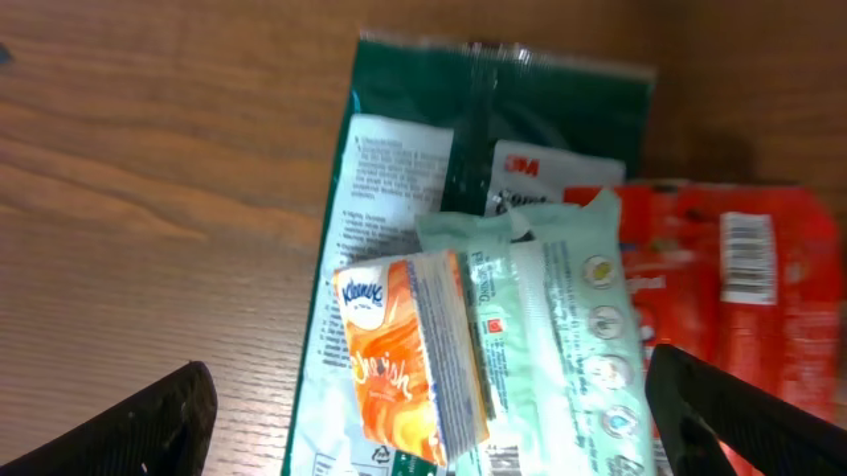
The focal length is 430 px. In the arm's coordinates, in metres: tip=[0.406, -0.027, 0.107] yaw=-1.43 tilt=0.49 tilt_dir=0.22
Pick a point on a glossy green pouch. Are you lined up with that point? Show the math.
Glossy green pouch: pixel (459, 107)
Where the gripper would land: (426, 347)
Gap right in the image ≈ 0.013 m
Gap up in the image ≈ 0.101 m
Image right, in the arm's axes = (cos(yaw), sin(yaw)) = (cos(-1.43), sin(-1.43)) = (0.140, -0.990)
Image up, in the arm's axes = (-sin(yaw), cos(yaw)) = (0.990, 0.140)
Move = gap right × image right + gap up × image up = 0.013 × (0.140, -0.990) + 0.101 × (0.990, 0.140) = (0.102, 0.001) m
Goal = tip + move = (0.406, -0.027) + (0.102, 0.001) = (0.508, -0.026) m
Distance to move = √(0.102² + 0.001²) = 0.102 m
Lined up (within 0.02 m)? 0.102 ≥ 0.02, so no
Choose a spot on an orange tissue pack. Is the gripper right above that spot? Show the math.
Orange tissue pack: pixel (399, 292)
Where the gripper would land: (426, 347)
Gap right in the image ≈ -0.009 m
Gap up in the image ≈ 0.019 m
Image right, in the arm's axes = (cos(yaw), sin(yaw)) = (cos(-1.43), sin(-1.43)) = (0.140, -0.990)
Image up, in the arm's axes = (-sin(yaw), cos(yaw)) = (0.990, 0.140)
Move = gap right × image right + gap up × image up = -0.009 × (0.140, -0.990) + 0.019 × (0.990, 0.140) = (0.018, 0.012) m
Goal = tip + move = (0.406, -0.027) + (0.018, 0.012) = (0.424, -0.015) m
Distance to move = √(0.018² + 0.012²) = 0.022 m
Lined up (within 0.02 m)? 0.022 ≥ 0.02, so no
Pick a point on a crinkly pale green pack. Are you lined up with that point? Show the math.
Crinkly pale green pack: pixel (553, 323)
Where the gripper would land: (426, 347)
Gap right in the image ≈ 0.047 m
Gap up in the image ≈ 0.006 m
Image right, in the arm's axes = (cos(yaw), sin(yaw)) = (cos(-1.43), sin(-1.43)) = (0.140, -0.990)
Image up, in the arm's axes = (-sin(yaw), cos(yaw)) = (0.990, 0.140)
Move = gap right × image right + gap up × image up = 0.047 × (0.140, -0.990) + 0.006 × (0.990, 0.140) = (0.013, -0.046) m
Goal = tip + move = (0.406, -0.027) + (0.013, -0.046) = (0.419, -0.073) m
Distance to move = √(0.013² + (-0.046)²) = 0.048 m
Lined up (within 0.02 m)? 0.048 ≥ 0.02, so no
